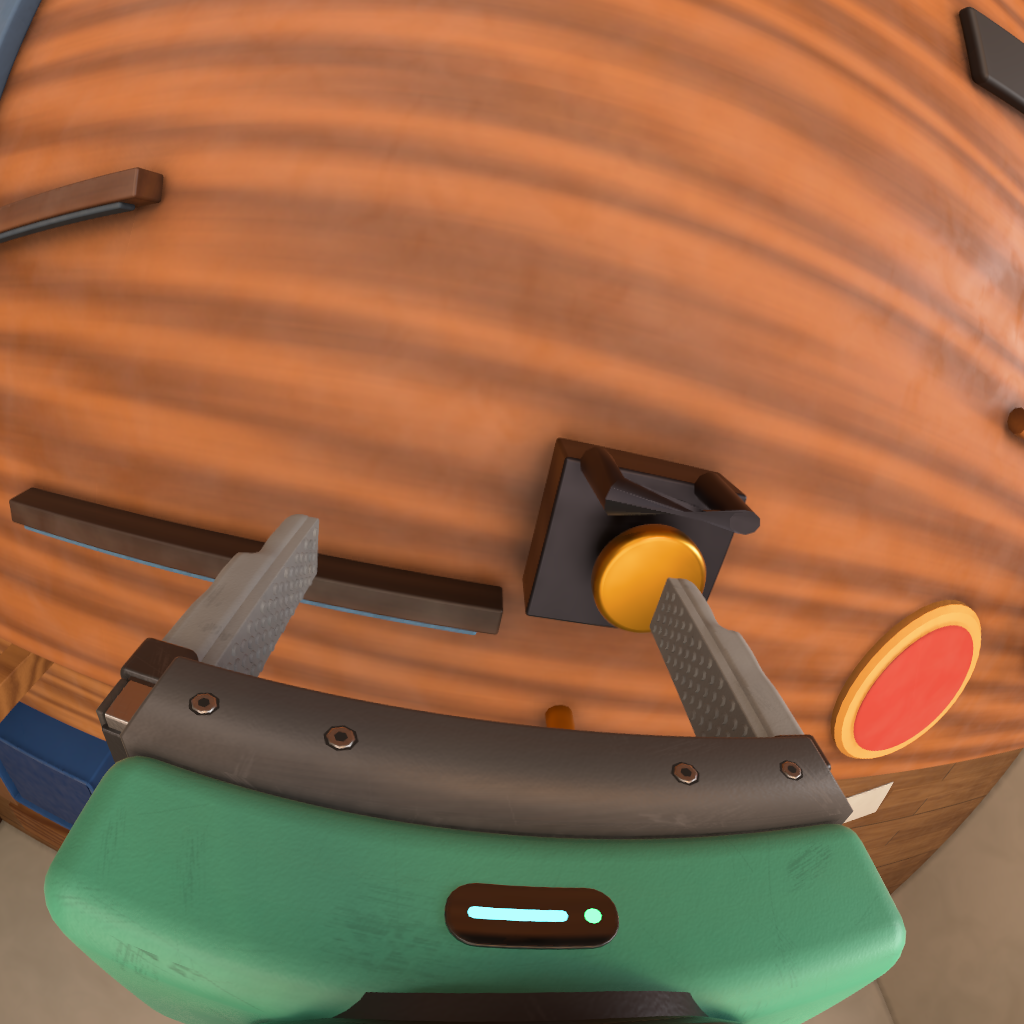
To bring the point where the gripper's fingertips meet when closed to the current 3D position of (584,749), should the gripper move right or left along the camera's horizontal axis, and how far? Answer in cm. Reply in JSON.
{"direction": "right", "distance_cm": 1.7}

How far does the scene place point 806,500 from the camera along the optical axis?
11.87 inches

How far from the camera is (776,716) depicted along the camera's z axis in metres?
0.104

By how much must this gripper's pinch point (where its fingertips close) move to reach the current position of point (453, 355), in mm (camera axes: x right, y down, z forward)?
(-24, -101, 101)

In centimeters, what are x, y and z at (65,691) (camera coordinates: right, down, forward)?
(-85.2, 34.3, 71.6)

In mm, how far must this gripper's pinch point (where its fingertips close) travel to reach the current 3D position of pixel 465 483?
134

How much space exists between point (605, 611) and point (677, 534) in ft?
0.162

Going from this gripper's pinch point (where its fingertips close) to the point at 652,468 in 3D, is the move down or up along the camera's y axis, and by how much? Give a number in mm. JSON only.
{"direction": "up", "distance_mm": 42}

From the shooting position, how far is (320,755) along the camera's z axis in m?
0.061

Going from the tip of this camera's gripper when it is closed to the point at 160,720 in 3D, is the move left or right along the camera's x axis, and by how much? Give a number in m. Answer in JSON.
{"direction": "left", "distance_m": 0.042}

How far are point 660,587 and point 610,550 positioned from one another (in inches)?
1.23

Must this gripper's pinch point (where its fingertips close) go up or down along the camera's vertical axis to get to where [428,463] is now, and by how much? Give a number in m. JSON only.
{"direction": "up", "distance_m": 0.047}

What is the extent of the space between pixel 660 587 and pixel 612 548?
31 mm

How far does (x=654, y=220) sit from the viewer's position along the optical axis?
23.9cm

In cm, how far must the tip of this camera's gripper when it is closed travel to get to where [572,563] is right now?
11.0

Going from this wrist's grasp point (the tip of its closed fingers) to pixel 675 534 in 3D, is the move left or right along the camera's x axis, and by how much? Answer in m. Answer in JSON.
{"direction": "right", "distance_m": 0.080}

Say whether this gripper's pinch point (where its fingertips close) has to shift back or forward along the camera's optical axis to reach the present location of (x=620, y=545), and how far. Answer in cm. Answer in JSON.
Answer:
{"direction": "forward", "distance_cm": 6.9}

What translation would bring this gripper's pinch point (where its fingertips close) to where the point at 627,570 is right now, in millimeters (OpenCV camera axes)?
(59, 6, 72)

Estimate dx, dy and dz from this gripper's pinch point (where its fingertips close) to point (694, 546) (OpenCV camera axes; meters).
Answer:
(0.090, -0.004, 0.070)

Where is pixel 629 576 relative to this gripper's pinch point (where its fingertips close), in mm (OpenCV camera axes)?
(60, 9, 73)
